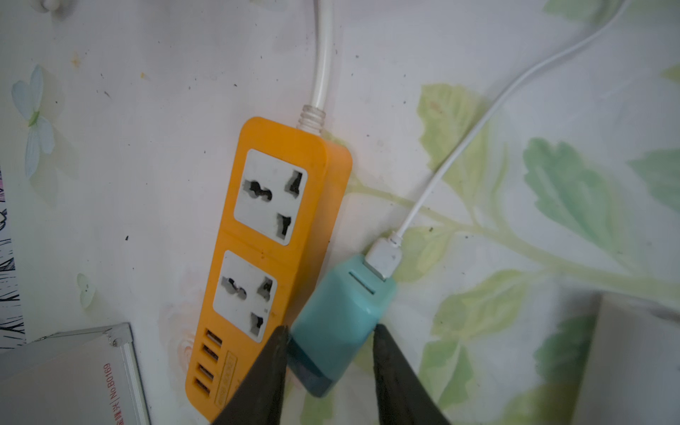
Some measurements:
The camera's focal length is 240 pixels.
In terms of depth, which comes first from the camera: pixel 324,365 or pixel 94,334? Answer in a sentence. The closer one is pixel 324,365.
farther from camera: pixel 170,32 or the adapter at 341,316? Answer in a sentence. Pixel 170,32 lies farther out.
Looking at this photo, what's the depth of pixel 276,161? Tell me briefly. 10.9 centimeters.
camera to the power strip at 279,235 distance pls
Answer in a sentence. It's about 11.2 centimeters away.
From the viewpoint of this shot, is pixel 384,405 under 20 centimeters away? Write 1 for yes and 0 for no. 1
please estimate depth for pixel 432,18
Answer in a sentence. I'd estimate 10.8 centimeters.
